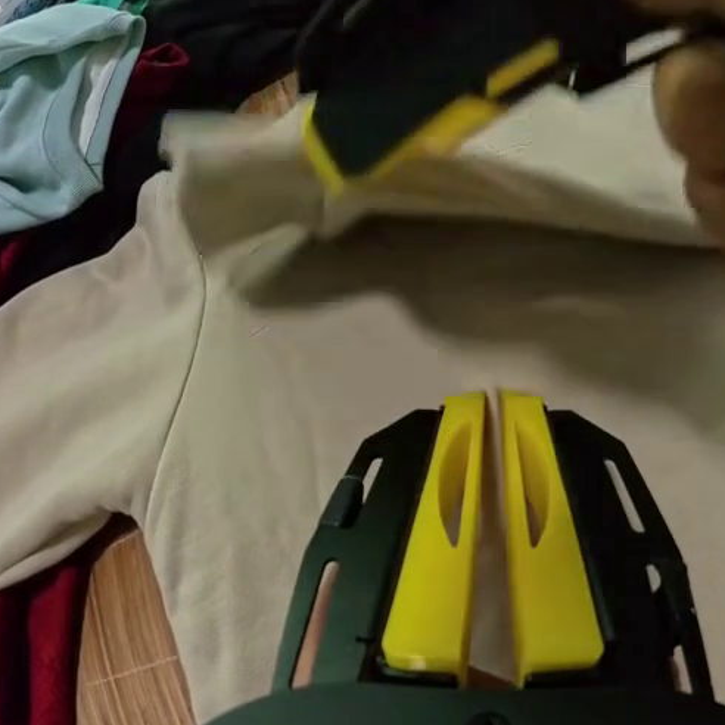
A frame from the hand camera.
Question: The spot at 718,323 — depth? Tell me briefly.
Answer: Approximately 15.0 cm.

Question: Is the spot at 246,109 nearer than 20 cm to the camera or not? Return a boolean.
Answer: False

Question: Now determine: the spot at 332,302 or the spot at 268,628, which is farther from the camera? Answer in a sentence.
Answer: The spot at 332,302 is further.

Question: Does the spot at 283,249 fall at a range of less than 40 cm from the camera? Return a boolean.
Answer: True

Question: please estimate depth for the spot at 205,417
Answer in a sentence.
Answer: It's 23.1 cm away.

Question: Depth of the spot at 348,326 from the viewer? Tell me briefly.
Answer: Roughly 22.7 cm from the viewpoint.

